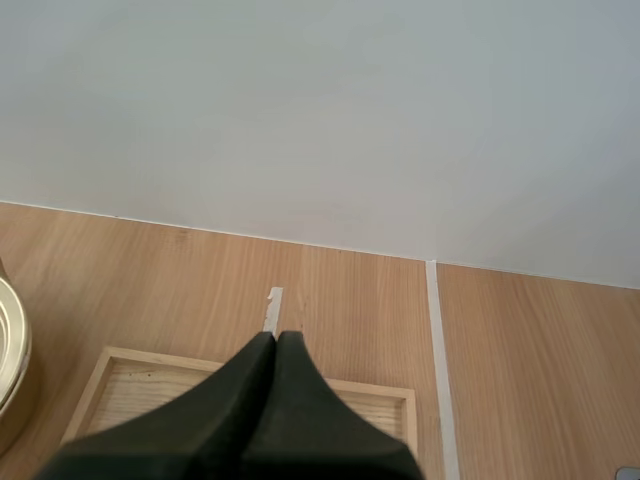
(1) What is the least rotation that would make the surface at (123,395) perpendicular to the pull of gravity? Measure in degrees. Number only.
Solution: 1
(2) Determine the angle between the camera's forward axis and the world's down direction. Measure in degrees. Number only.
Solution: 37
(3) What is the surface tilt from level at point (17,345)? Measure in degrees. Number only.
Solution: 11
